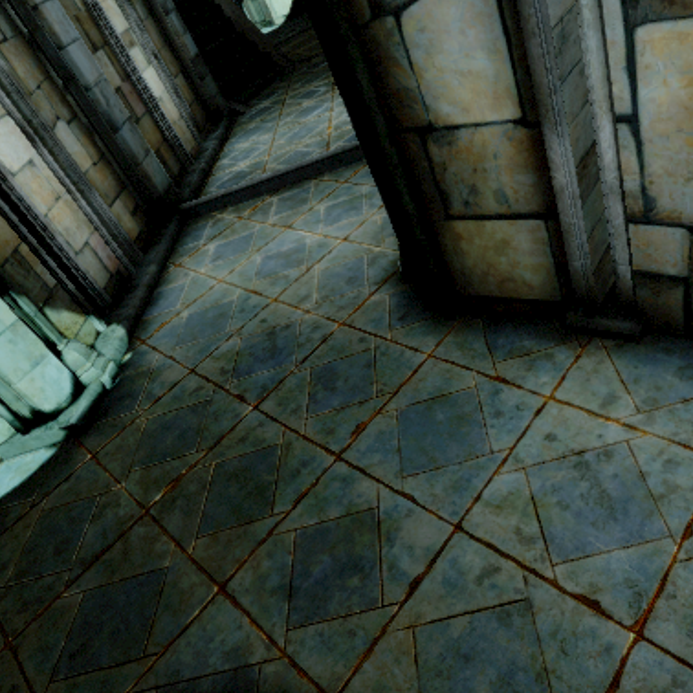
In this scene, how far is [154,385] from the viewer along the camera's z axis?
5.09 m

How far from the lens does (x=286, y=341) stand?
15.8 ft

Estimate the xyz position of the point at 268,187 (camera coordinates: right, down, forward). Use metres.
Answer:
(-0.95, -2.01, 7.38)

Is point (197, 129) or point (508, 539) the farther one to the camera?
point (197, 129)

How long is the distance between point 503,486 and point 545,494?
23 cm

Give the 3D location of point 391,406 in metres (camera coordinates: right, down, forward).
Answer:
(0.31, 0.37, 3.84)

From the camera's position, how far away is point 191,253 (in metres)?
6.82

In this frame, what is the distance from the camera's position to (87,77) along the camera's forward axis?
21.3 feet

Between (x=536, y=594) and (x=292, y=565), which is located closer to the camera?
(x=536, y=594)

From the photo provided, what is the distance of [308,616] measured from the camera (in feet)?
9.94

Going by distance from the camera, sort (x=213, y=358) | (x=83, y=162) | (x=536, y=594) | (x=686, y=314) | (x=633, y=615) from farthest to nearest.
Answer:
1. (x=83, y=162)
2. (x=213, y=358)
3. (x=686, y=314)
4. (x=536, y=594)
5. (x=633, y=615)

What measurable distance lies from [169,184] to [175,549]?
5.26 metres

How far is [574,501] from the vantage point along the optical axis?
9.38 ft

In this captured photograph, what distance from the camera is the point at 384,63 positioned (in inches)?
121

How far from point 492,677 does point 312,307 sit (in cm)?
321

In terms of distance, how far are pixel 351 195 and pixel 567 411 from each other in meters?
3.95

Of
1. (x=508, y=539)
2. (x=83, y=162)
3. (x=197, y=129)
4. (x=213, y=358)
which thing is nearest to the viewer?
(x=508, y=539)

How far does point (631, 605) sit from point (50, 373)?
4.40m

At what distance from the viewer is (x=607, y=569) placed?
101 inches

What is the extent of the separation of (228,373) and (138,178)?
3.58m

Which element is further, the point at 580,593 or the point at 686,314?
the point at 686,314

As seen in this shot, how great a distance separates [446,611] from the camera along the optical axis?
2.76 metres

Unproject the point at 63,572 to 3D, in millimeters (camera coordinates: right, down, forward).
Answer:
(-1711, 1372, 3937)
